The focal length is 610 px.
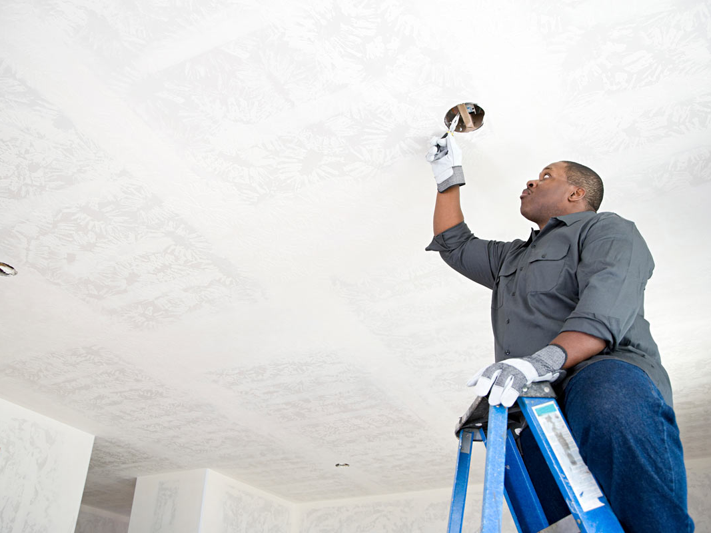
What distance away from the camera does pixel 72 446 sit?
501 centimetres

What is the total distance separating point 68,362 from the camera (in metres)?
3.92

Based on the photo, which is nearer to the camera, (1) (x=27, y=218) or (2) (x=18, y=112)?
(2) (x=18, y=112)

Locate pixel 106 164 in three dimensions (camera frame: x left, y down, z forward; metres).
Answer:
(1.00, -0.41, 2.42)

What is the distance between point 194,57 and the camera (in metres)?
1.99

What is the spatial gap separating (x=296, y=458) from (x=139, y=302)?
2791 millimetres

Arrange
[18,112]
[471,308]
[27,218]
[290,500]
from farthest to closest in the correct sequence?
[290,500] → [471,308] → [27,218] → [18,112]

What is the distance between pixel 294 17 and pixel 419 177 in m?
0.81

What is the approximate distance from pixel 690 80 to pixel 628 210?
67 cm

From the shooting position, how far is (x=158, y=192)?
2.55m

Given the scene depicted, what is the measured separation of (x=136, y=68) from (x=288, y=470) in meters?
4.60

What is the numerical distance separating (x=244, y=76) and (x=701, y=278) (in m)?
2.41

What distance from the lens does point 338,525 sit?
6472mm

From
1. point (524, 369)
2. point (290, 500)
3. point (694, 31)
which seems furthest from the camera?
point (290, 500)

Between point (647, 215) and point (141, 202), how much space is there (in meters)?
2.16

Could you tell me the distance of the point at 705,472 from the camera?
5.33 m

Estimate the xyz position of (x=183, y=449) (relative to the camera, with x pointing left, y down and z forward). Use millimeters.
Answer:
(1522, 1620, 5366)

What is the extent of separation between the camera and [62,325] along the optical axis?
3.49 metres

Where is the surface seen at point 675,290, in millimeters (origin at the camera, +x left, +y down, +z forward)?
(-1641, 125, 3110)

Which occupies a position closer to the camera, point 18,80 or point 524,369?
point 524,369

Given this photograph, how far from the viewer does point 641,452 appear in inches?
46.6

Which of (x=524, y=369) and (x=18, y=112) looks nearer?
(x=524, y=369)

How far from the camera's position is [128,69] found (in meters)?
2.05
